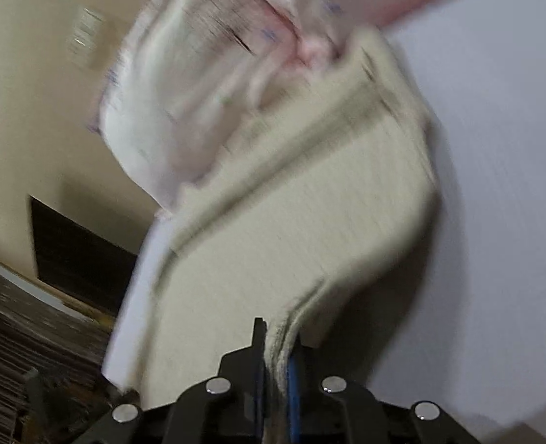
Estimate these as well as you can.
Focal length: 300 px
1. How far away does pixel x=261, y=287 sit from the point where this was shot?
Roughly 25.0 centimetres.
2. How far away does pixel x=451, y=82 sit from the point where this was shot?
Roughly 19.8 centimetres.
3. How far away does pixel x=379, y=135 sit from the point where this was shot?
Roughly 22.6 centimetres.
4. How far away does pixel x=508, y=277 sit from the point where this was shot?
Roughly 12.0 centimetres.
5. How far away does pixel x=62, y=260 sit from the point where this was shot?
Roughly 113.6 centimetres.
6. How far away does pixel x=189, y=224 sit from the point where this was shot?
Roughly 41.0 centimetres.
